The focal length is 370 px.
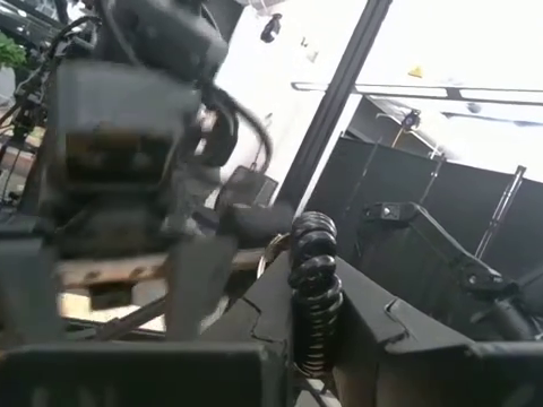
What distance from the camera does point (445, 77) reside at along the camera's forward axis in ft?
10.658

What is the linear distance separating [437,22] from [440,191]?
1.756 metres

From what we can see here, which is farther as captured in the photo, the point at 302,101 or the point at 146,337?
the point at 302,101

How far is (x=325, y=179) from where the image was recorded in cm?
328.2

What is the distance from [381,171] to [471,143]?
5.303ft

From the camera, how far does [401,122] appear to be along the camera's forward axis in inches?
173.12

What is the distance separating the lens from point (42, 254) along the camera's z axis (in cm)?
14.5

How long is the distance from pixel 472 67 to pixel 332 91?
3105 millimetres

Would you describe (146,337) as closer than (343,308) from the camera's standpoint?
No

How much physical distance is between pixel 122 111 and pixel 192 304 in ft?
0.293

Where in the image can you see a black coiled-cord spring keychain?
(312, 287)

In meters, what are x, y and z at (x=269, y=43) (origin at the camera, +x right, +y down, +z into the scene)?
(-0.019, -1.911, 4.380)

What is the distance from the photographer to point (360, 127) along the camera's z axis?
4.307 metres

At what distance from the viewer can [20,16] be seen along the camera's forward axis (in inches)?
140.43

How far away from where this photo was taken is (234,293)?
0.223 metres

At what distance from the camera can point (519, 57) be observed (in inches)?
112.48

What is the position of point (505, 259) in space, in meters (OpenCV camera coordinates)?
(1.218, 0.292, 1.877)

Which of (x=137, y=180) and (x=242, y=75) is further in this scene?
(x=242, y=75)
